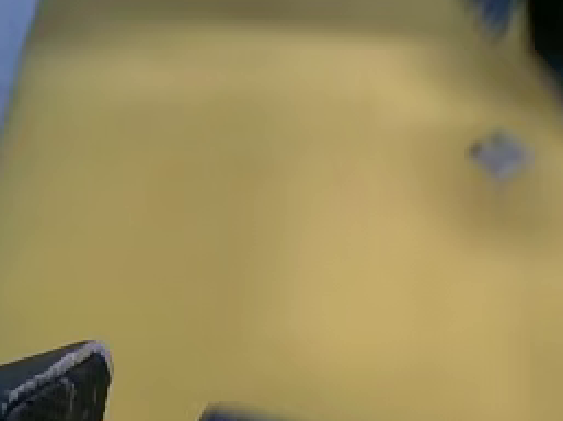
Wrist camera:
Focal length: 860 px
The camera is separated from the point at <53, 44> by 0.340 m.
The depth of the point at <27, 402> is 0.076 m.
The camera is separated from the point at <31, 367> by 0.089 m.
Seen from the camera, the point at <97, 365> lies at a depth of 0.100 m.
The distance of the point at <53, 44> from the point at <31, 367> is about 0.270 m.
The vector from the point at <27, 402> to the point at <97, 365> has a length of 0.024 m.
